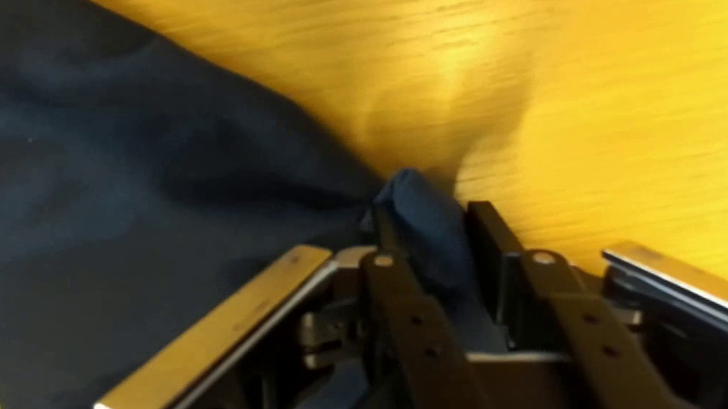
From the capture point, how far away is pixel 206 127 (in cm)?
16.7

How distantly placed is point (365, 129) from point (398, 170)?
0.021 metres

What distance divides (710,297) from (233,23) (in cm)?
14.4

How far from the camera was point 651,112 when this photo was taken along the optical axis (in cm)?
18.5

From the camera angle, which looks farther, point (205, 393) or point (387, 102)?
point (387, 102)

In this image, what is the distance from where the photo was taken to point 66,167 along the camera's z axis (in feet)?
0.546

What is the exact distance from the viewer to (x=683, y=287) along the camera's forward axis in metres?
0.117

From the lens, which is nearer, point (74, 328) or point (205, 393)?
point (205, 393)

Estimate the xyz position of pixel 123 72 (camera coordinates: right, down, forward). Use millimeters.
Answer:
(-74, -41, 160)

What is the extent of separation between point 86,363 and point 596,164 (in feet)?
0.642

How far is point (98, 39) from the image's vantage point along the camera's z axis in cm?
15.7

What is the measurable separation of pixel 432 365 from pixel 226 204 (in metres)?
0.109

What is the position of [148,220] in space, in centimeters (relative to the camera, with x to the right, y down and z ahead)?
(-7.1, 0.5, 17.3)

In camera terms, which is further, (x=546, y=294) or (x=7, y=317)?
(x=7, y=317)

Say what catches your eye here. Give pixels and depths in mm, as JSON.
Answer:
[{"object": "dark navy cloth", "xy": [63, 162], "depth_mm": 166}]

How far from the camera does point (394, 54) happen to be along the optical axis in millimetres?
170

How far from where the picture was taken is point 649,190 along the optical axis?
198mm

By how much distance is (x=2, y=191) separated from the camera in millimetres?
169
